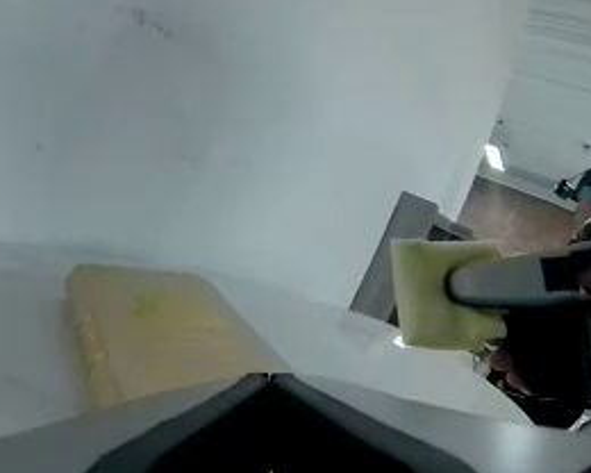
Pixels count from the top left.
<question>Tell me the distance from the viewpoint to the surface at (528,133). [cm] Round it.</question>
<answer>345</answer>
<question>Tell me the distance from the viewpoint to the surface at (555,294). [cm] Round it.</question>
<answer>18</answer>
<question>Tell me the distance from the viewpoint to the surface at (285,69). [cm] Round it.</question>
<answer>55</answer>
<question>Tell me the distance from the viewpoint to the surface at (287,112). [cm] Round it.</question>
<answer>59</answer>
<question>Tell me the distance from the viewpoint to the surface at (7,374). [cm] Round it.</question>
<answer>20</answer>
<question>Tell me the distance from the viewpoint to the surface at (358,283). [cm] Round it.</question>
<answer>117</answer>
